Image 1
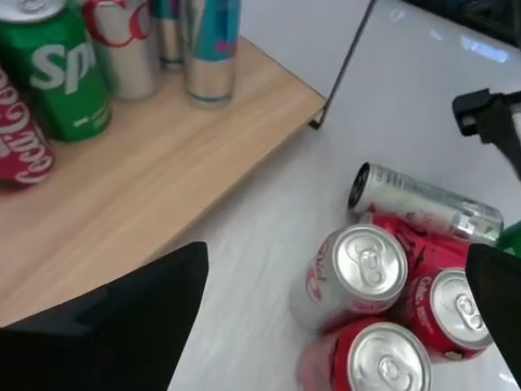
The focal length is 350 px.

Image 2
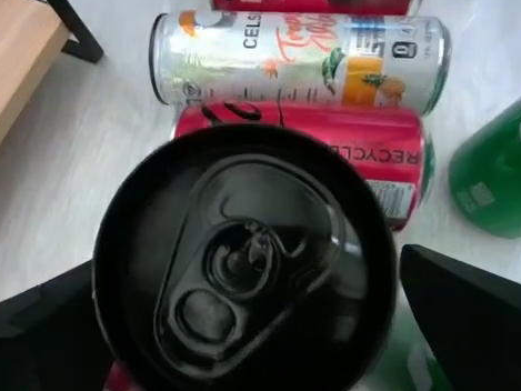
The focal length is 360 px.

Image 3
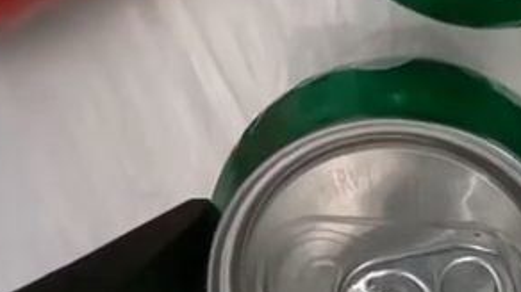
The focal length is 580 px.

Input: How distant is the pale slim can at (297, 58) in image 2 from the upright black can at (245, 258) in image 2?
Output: They're about 15 centimetres apart.
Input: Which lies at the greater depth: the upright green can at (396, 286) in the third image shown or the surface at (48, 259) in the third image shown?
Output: The surface at (48, 259) in the third image shown, it's more distant.
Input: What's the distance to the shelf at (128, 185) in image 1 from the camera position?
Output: The depth is 32 centimetres.
